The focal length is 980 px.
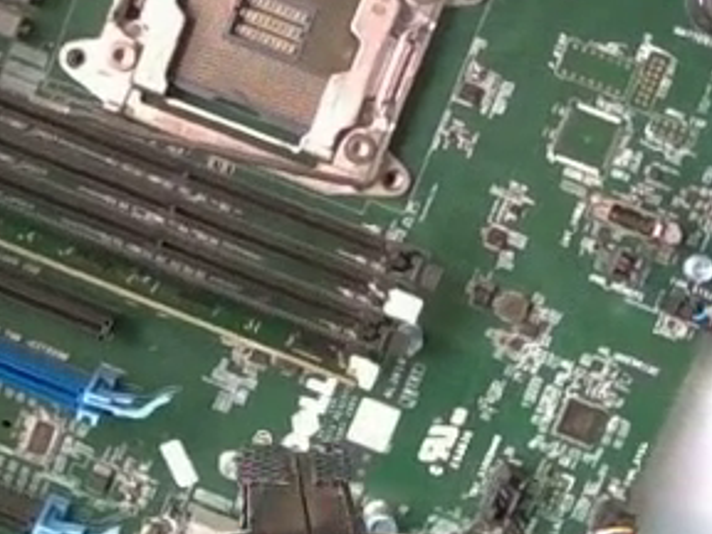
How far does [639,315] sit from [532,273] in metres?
0.032

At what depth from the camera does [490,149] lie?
276 mm

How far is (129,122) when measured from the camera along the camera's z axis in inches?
10.60

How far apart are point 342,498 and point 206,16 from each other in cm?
16.3

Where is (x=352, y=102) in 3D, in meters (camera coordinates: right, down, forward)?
(-0.001, -0.045, 0.265)

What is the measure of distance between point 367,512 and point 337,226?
0.275 ft

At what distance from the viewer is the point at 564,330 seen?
0.286 meters

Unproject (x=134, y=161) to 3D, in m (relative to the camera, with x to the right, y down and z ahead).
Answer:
(-0.062, -0.029, 0.267)

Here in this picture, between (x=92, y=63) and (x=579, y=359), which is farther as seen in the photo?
(x=579, y=359)

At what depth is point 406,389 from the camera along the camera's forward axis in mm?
286

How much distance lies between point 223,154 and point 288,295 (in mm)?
44

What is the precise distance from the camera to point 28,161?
0.268 metres

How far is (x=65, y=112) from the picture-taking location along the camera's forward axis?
0.863 feet

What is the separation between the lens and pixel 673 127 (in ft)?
0.912

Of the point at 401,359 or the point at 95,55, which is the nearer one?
the point at 95,55

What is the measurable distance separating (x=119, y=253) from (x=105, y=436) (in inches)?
2.16

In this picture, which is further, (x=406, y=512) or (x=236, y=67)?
(x=406, y=512)

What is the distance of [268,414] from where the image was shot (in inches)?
11.23

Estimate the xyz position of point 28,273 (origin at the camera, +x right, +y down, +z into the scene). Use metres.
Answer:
(-0.095, 0.002, 0.274)

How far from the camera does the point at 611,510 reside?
0.292m

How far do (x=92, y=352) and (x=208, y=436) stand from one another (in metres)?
0.042
